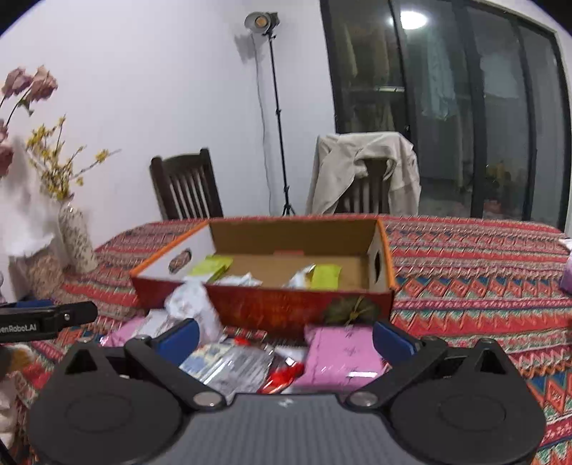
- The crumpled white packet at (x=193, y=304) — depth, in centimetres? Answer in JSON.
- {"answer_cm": 23.7}
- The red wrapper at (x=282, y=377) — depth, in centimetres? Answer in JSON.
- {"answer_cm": 21.0}
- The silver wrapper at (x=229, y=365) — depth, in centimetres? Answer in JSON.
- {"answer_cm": 19.2}
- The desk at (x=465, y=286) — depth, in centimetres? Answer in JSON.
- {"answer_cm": 32.7}
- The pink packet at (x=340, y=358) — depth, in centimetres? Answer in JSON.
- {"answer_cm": 20.5}
